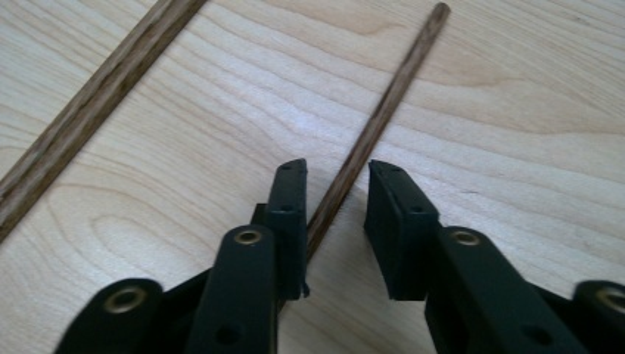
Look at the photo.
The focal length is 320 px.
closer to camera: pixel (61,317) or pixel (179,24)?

Pixel (61,317)

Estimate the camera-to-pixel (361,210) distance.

Approximately 4.5 in

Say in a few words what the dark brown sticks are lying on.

On a pale wood-grain surface

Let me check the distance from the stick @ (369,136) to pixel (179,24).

Approximately 3.6 in

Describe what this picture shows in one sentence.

Dark brown wooden sticks lie diagonally on a pale wood-grain surface, with the open black jaws of a gripper on either side of one of them.

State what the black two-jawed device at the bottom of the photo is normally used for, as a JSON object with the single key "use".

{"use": "grasping and picking up objects"}

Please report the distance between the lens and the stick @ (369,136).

Approximately 4.8 in

